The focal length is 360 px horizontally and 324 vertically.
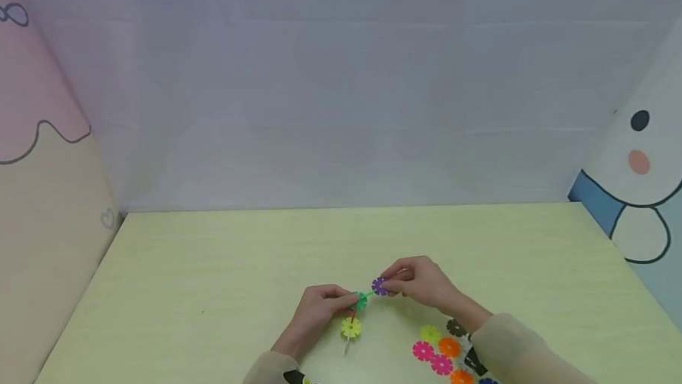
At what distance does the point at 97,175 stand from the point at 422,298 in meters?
0.651

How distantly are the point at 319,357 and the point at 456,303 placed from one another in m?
0.224

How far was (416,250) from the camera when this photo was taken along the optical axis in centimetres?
71.6

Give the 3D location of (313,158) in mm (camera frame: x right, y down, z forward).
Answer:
(-51, -68, 668)

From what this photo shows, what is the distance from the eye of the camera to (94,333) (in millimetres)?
574

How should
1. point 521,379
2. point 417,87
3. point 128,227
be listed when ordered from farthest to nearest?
point 128,227 → point 417,87 → point 521,379

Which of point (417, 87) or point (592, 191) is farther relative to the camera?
point (592, 191)

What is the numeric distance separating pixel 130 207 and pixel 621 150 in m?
0.982

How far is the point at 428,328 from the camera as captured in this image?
58.3 centimetres

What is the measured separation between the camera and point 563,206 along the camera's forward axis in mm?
784

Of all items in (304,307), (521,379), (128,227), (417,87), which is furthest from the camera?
(128,227)

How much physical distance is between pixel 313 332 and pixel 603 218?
61.0 centimetres

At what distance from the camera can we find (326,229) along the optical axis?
77.3 centimetres

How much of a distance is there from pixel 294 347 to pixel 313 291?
9.8cm

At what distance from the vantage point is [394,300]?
617mm

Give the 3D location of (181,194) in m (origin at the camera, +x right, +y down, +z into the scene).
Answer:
(-0.334, 0.005, 0.735)

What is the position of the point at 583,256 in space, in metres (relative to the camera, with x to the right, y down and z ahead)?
(0.451, 0.134, 0.693)

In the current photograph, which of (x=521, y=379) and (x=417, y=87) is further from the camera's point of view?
(x=417, y=87)

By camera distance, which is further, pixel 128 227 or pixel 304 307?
pixel 128 227

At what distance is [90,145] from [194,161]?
7.75 inches

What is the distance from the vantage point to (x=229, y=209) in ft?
2.505

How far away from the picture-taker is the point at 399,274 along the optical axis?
0.583m

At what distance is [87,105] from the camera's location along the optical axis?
0.621 m
